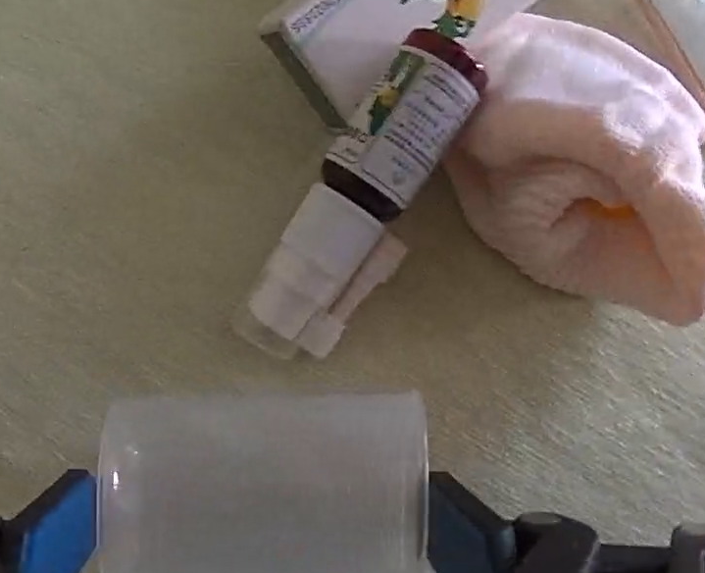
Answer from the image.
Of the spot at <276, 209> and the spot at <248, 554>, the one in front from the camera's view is the spot at <248, 554>.
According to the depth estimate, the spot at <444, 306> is 20 cm from the camera.
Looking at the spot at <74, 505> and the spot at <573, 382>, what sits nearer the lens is the spot at <74, 505>.
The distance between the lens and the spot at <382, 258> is 18 cm.
